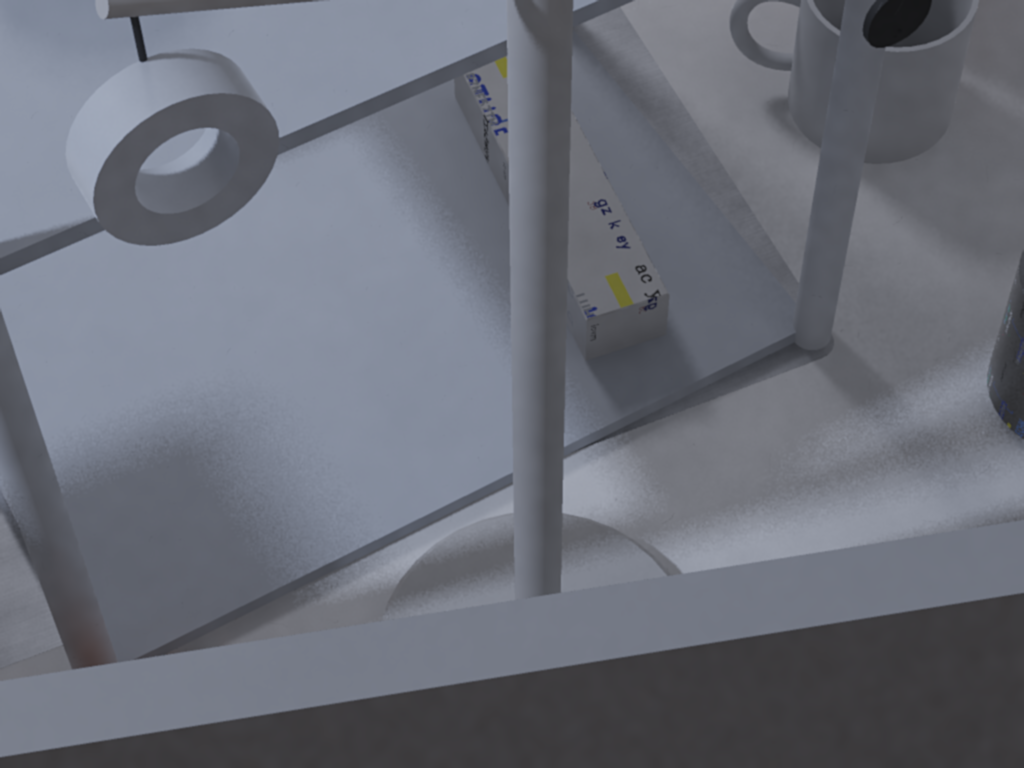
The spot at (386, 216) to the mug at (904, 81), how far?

About 28.0 centimeters

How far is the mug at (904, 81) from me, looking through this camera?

About 115.5 centimeters

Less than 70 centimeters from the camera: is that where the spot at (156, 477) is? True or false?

False

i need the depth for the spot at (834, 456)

About 110.2 centimeters

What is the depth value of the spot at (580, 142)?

About 116.1 centimeters

